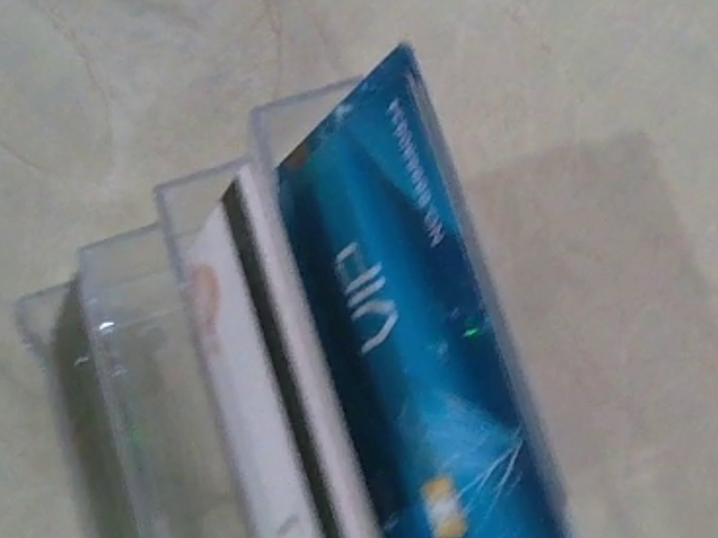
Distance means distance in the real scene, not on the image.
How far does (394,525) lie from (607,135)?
16.6 centimetres

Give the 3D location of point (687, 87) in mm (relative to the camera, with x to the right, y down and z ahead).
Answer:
(113, -63, 259)

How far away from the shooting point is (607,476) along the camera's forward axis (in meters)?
0.226

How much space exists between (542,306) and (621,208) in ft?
0.142

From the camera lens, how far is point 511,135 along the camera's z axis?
255 millimetres

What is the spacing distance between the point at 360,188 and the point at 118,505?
134 millimetres

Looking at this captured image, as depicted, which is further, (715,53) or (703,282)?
(715,53)

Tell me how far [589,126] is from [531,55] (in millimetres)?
32

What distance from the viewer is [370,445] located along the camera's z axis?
145 mm

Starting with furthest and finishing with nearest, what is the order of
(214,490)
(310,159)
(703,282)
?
(703,282) → (214,490) → (310,159)

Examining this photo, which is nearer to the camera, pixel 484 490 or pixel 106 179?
pixel 484 490

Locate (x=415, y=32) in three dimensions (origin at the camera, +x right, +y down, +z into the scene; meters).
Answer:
(0.020, -0.080, 0.265)

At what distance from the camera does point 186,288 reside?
18.2 centimetres

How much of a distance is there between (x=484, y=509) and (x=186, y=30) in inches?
7.82

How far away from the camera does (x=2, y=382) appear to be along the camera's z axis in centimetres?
23.7

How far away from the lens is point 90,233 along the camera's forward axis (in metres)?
0.248

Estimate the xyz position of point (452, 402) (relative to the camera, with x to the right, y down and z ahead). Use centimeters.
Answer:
(1.6, 2.3, 13.1)

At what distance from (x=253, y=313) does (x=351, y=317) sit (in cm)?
2.0

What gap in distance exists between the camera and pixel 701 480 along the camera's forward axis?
225mm

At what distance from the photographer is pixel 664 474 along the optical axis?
225mm

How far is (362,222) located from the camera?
5.82 inches

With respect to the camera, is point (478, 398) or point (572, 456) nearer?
point (478, 398)

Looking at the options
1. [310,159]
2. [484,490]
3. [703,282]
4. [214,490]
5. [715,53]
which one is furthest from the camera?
[715,53]
